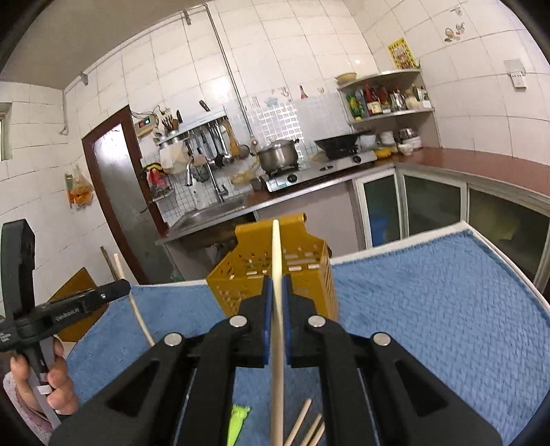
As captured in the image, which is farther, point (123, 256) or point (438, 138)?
point (123, 256)

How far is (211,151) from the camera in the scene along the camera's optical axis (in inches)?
56.59

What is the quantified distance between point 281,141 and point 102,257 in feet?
6.758

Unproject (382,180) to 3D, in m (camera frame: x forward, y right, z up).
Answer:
(1.148, 0.650, 0.271)

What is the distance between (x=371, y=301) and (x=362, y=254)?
14.4cm

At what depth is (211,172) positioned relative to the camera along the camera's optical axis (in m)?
1.437

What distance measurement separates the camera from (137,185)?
1543 mm

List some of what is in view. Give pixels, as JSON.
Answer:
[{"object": "green handle", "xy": [237, 422]}]

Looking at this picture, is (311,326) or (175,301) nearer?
(311,326)

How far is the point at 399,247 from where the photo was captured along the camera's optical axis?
1.280 feet

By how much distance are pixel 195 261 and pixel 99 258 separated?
4.194ft

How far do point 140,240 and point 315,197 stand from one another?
161.8cm

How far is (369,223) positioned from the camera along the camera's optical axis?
123.4cm

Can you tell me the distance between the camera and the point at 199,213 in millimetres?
1439

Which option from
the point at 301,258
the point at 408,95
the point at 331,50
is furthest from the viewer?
the point at 331,50

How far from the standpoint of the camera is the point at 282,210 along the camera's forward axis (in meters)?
1.171

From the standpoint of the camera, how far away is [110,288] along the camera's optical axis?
16.6 cm

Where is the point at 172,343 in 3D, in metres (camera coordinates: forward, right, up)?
(0.061, -0.037, -0.042)
